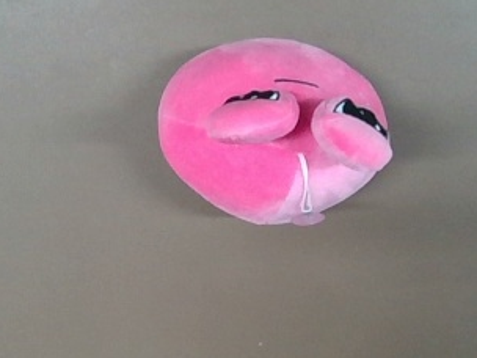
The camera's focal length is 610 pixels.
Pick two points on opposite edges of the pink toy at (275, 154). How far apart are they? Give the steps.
Actual span ≈ 14.4 cm
Edge pixels: (275, 40), (275, 223)
Span in the image = 223 − 40 = 183 px
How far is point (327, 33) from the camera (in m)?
0.55
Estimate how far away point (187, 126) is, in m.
0.47
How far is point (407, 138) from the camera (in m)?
0.57
